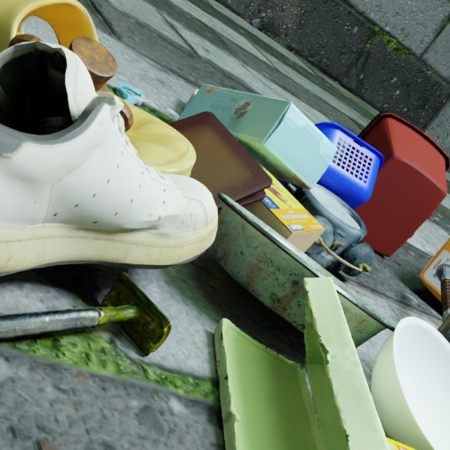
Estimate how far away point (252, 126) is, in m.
0.78
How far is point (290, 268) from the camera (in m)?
0.56
